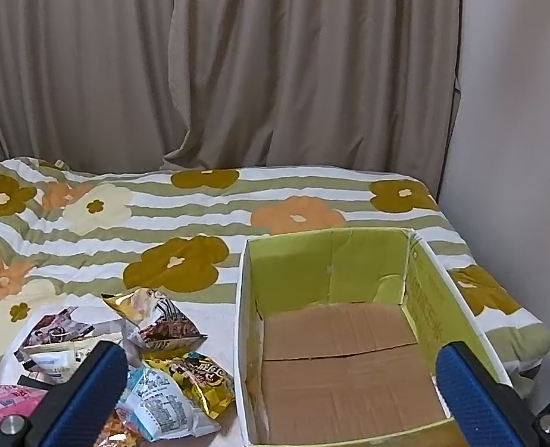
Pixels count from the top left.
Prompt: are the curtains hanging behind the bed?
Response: Yes, they are.

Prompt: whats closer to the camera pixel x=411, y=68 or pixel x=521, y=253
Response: pixel x=521, y=253

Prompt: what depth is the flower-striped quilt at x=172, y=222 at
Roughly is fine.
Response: 46 inches

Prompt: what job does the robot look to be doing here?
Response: Looks like it's moving the packaged items from the pile into the open box.

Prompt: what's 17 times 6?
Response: 17 times 6 is 102.

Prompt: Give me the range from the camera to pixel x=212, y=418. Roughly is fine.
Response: 14 inches

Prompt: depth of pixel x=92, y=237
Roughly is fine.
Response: 43 inches

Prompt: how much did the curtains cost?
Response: Can't tell the price of the curtains from a photo.

